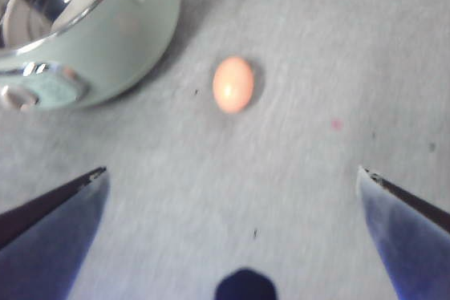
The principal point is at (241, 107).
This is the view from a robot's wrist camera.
Query: Give me the position of the egg, taking the gripper's closed fingertip point as the reference, in cm along the camera axes (x forward, y left, z up).
Result: 22.9, 0.8, 4.9
